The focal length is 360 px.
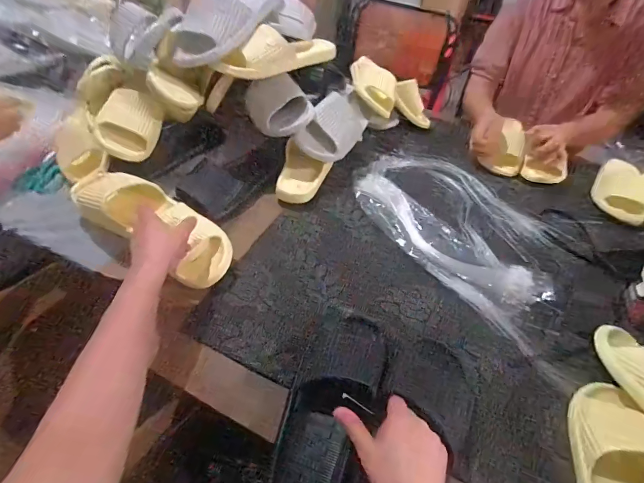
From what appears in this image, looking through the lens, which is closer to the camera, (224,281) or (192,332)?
(192,332)

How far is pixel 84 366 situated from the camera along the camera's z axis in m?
0.38

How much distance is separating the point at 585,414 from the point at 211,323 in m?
0.53

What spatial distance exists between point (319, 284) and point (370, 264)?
101 mm

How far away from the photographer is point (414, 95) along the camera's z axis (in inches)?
37.62

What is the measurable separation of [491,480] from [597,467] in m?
0.12

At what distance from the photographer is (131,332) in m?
0.42

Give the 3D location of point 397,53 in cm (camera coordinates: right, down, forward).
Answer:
(44.3, -110.1, 209.4)

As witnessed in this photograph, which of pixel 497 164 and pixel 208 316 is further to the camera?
pixel 497 164

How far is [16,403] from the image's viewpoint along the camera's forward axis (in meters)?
0.65

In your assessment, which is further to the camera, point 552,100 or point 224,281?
point 552,100

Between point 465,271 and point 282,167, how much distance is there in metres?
0.43

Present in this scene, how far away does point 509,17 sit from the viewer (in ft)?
3.37

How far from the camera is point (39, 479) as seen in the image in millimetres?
313

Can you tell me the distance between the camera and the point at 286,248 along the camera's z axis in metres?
0.65

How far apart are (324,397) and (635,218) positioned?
76.9 centimetres

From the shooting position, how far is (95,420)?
0.37 m

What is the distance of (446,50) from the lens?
142.5 centimetres

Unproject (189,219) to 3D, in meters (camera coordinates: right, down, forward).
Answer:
(-0.203, -0.034, 0.551)

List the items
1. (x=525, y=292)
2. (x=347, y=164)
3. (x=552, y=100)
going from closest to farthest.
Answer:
(x=525, y=292) < (x=347, y=164) < (x=552, y=100)

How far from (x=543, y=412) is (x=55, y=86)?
1.30 m

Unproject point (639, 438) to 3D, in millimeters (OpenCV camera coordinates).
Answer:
(377, 234, 424)

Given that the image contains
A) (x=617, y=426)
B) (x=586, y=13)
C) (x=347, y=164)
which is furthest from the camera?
(x=586, y=13)
